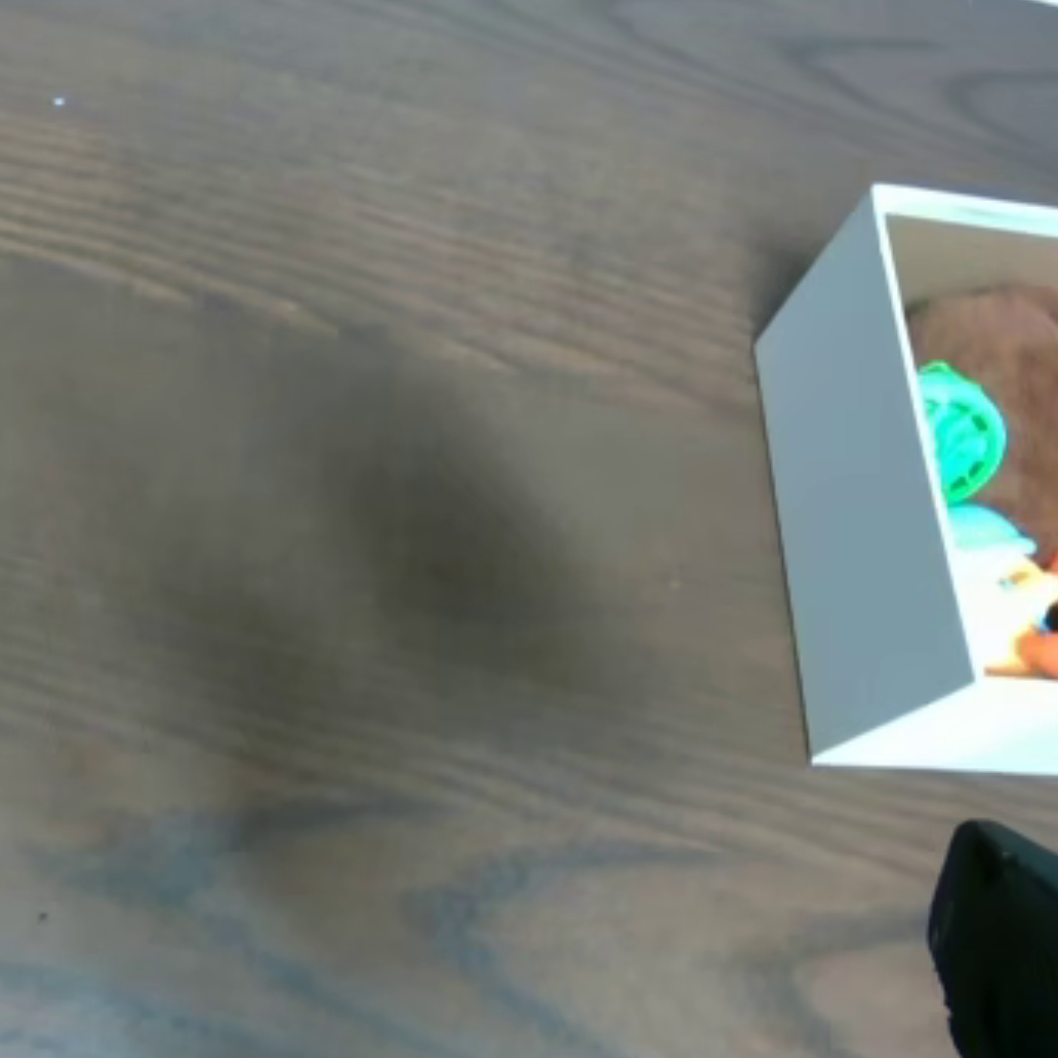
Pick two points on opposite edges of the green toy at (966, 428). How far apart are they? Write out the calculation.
Actual span ~ 4.3 cm
Edges: (951, 371), (982, 487)
Span in the image = sqrt((982 - 951)**2 + (487 - 371)**2) = 120 px
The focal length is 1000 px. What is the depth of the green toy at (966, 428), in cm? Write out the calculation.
Depth = focal length * actual span / span in the image = 1000 * 4.3 / 120 = 35.8 cm
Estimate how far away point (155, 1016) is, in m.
0.300
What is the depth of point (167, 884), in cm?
31.6
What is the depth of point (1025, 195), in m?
0.521
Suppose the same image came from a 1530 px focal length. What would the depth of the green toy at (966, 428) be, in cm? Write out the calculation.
Depth = focal length * actual span / span in the image = 1530 * 4.3 / 120 = 54.8 cm
